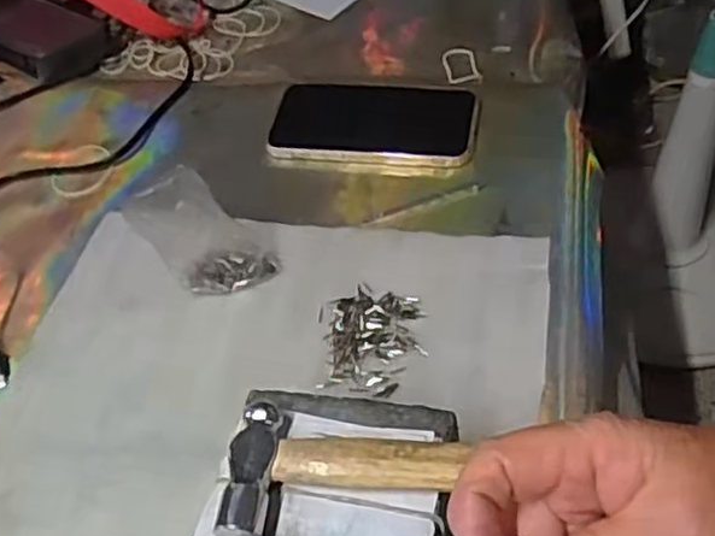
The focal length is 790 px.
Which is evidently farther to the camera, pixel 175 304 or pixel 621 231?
pixel 621 231

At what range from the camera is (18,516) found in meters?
0.419

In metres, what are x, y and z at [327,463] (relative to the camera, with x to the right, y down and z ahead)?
(-0.013, 0.083, 0.335)

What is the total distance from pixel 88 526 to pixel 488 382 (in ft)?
0.724

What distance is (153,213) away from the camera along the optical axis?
448mm

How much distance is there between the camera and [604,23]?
1.155 m

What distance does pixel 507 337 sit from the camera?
44.9 cm

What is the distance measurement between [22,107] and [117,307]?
0.249 m

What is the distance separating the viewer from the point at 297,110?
1.878 ft

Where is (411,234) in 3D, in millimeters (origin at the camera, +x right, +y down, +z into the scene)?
(35, -22, 507)

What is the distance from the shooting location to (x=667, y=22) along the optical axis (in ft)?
4.436

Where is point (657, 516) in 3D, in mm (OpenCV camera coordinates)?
(91, 76, 235)

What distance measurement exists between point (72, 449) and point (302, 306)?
0.490 feet

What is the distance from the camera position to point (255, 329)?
0.477 meters

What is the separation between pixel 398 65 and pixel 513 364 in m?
0.306

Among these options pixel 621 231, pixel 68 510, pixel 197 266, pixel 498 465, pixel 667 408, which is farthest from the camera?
pixel 621 231

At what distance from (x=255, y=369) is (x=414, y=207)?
0.153m

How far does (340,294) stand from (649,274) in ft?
2.104

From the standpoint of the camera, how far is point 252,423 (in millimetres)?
347

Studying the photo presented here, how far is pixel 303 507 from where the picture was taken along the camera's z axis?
0.339 m

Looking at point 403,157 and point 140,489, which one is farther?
point 403,157

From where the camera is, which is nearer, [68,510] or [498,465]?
[498,465]

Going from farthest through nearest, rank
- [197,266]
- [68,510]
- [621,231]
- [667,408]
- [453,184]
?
1. [621,231]
2. [667,408]
3. [453,184]
4. [197,266]
5. [68,510]
